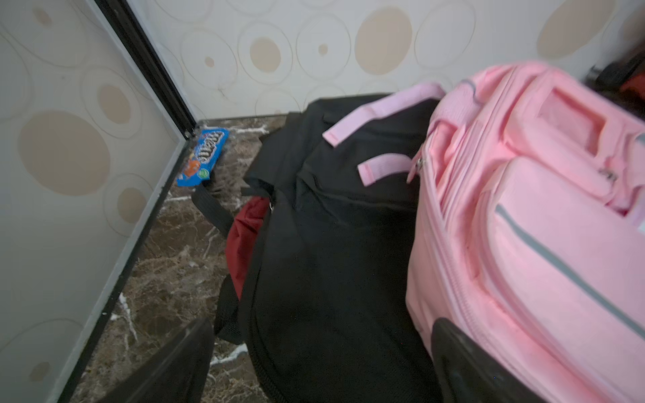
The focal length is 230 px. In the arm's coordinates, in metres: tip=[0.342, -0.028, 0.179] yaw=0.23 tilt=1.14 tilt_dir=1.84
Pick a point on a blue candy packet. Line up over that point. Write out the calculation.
Blue candy packet: at (213, 136)
Spot straight below the gripper: (330, 354)
Error right in the picture ≈ -0.212 m
Error up in the picture ≈ 0.331 m
Picture right, in the arm's axes = (cos(yaw), sin(yaw)) = (cos(0.23), sin(0.23)) = (0.974, 0.228)
Picture up, in the arm's axes = (-sin(yaw), cos(yaw)) = (-0.228, 0.974)
Move = error right * picture right + error up * picture up = -0.212 * (0.974, 0.228) + 0.331 * (-0.228, 0.974) = (-0.282, 0.274) m
Target = tip + move = (0.342, -0.028) + (-0.282, 0.274) = (0.060, 0.246) m
Distance to move = sqrt((-0.282)^2 + 0.274^2) = 0.393 m
Already lined up (within 0.02 m)? 0.393 >= 0.02, so no
